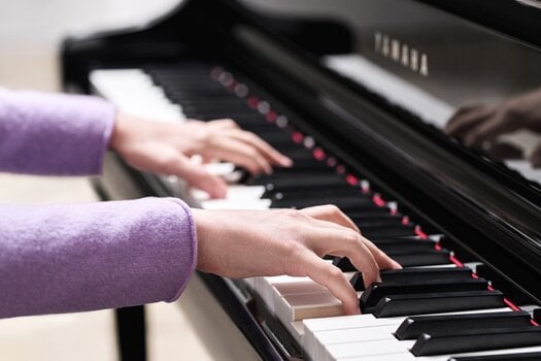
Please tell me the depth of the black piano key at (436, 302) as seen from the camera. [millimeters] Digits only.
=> 939
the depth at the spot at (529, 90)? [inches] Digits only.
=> 39.0
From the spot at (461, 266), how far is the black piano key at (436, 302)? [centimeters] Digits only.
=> 7.7
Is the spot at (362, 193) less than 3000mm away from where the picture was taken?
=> Yes
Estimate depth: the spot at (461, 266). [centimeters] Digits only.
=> 101.0
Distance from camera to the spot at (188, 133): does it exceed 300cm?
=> No
